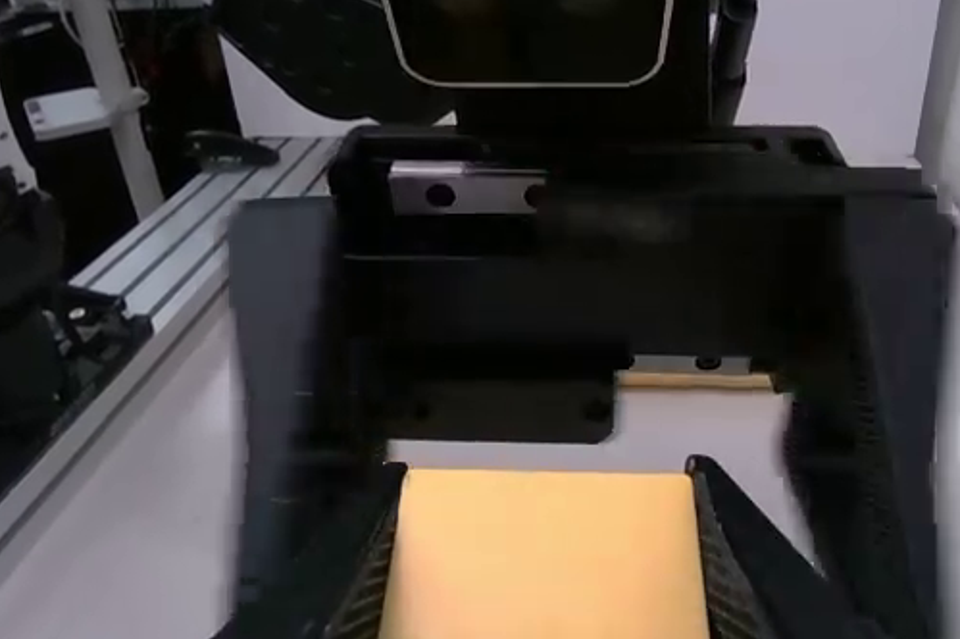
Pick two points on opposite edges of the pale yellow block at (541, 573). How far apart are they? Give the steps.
Real size: about 3.2 cm
Edges: (391, 573), (701, 573)
Size in the image = 701 - 391 = 310 px
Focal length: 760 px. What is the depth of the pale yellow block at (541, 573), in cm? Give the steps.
Distance = focal length * real size / size in the image = 760 * 3.2 / 310 = 7.8 cm
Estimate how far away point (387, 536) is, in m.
0.077
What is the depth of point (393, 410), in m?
0.155
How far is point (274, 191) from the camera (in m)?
0.814
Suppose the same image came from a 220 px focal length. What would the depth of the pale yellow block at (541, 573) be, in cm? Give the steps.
Distance = focal length * real size / size in the image = 220 * 3.2 / 310 = 2.3 cm
